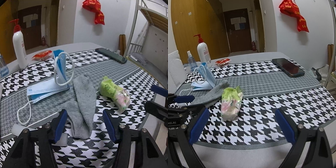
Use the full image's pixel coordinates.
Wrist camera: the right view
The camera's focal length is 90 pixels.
- the green packet at [231, 105] span across (m): 0.041
- the green packet at [231, 105] distance from lens (m): 0.163
